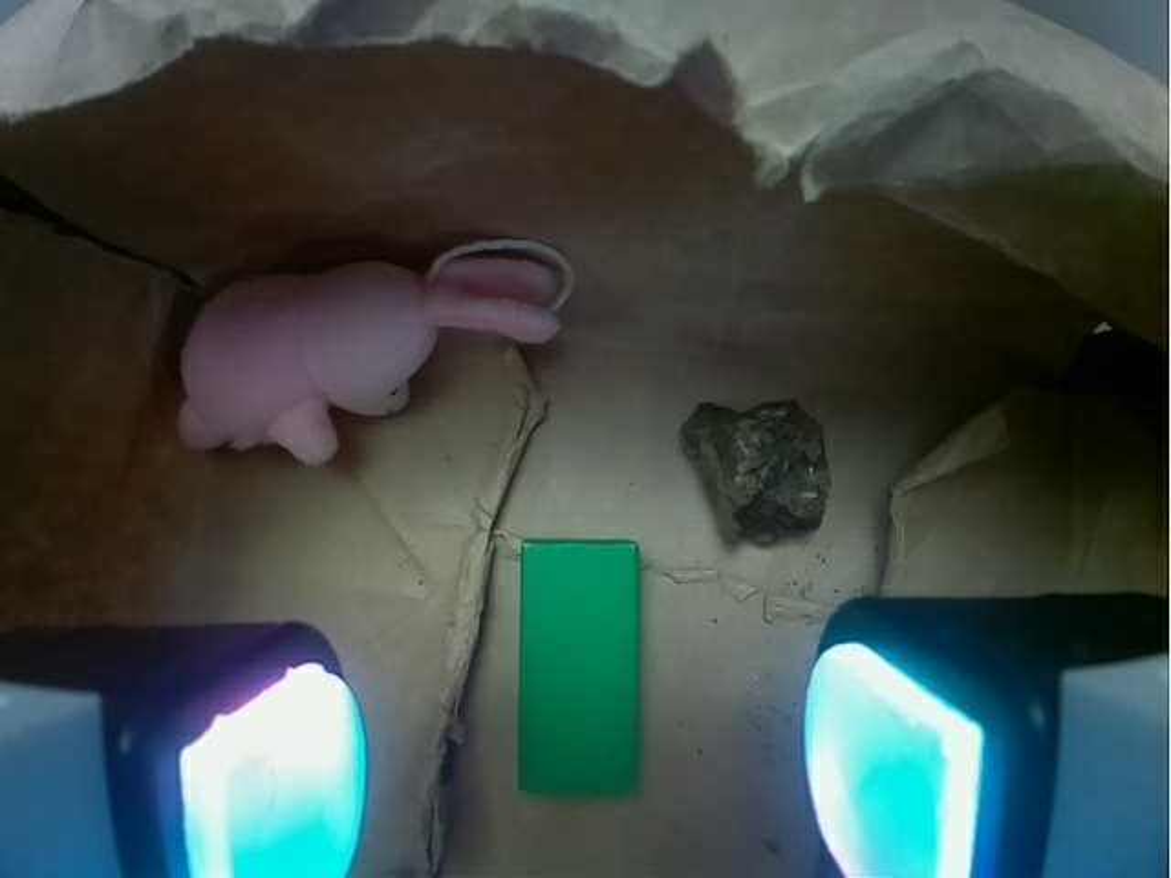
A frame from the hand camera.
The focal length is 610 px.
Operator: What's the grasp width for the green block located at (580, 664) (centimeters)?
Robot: 3.1 centimeters wide.
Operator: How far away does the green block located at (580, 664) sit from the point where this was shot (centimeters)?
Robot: It's roughly 15.6 centimeters from the lens.
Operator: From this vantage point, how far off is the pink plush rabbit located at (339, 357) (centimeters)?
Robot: The depth is 14.3 centimeters.
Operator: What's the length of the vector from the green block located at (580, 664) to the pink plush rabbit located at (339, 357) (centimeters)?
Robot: About 9.8 centimeters apart.
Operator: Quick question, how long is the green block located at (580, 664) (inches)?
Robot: 2.6 inches end to end.
